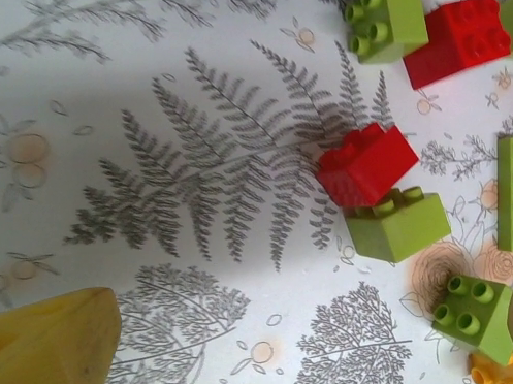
Operator: Which should a helper touch first if told to work through the objects from right to left in this photo, the red lego at 366,163 or the red brick at 457,38?
[A] the red lego
[B] the red brick
Robot: B
Operator: The arm must reach the red brick at 457,38, starting from the red lego at 366,163; which direction across the image is that, left or right?
[A] right
[B] left
Robot: A
